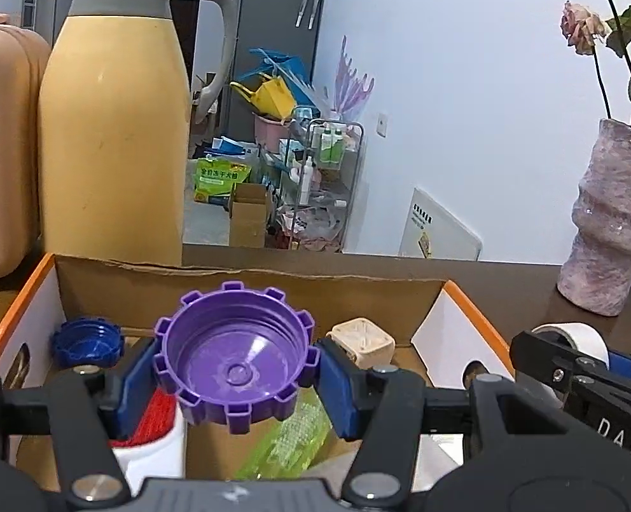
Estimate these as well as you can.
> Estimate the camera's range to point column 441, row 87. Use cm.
141.3 centimeters
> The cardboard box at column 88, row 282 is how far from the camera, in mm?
333 millimeters
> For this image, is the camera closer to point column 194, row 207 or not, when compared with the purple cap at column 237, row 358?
No
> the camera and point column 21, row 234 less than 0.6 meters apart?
Yes
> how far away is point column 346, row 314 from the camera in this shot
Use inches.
15.5 inches
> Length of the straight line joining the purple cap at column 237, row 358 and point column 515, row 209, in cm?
107.4 centimeters
